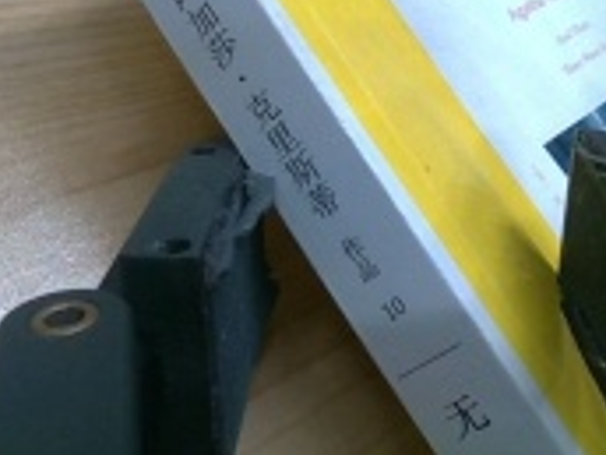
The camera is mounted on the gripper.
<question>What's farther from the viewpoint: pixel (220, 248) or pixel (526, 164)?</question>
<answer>My answer is pixel (526, 164).</answer>
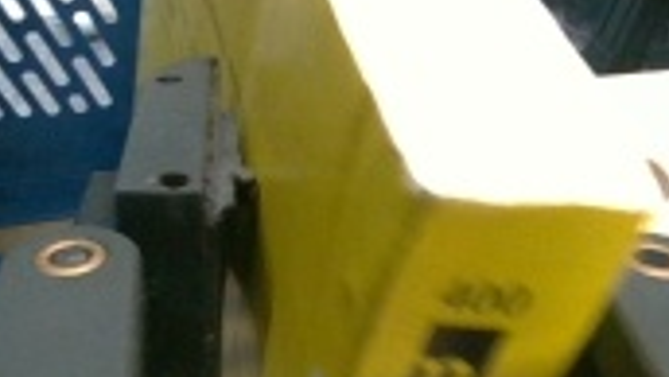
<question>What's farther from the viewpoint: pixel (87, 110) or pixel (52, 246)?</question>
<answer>My answer is pixel (87, 110).</answer>
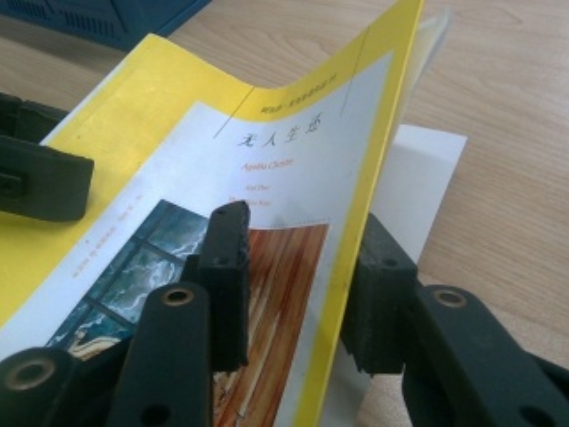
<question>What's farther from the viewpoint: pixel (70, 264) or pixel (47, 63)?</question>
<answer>My answer is pixel (47, 63).</answer>
